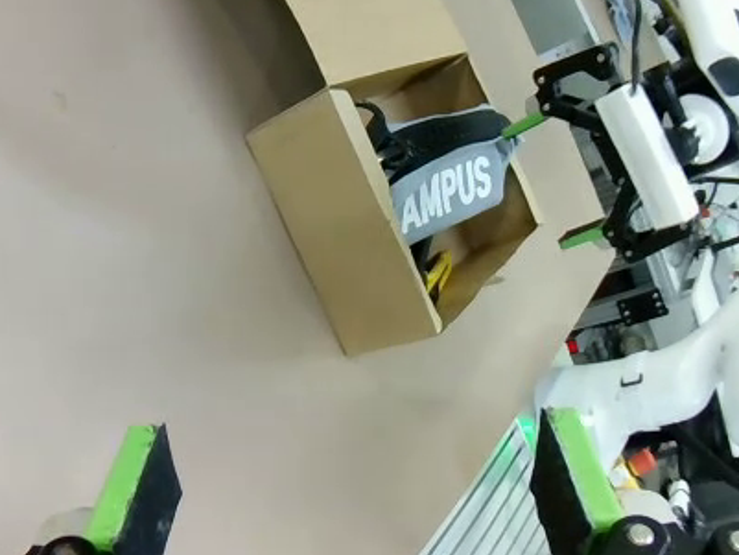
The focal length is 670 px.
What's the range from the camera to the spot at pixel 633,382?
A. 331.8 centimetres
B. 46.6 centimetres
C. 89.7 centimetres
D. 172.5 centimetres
C

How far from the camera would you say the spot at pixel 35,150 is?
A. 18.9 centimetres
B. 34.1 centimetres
B

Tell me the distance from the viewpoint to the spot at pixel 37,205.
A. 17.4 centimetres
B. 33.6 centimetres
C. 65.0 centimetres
B

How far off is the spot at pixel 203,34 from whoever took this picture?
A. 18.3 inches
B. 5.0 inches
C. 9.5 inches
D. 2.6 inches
A

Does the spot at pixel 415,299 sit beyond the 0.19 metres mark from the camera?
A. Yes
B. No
A

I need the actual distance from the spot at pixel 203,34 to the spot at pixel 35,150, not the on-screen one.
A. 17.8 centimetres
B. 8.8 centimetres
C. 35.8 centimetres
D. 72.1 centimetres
A

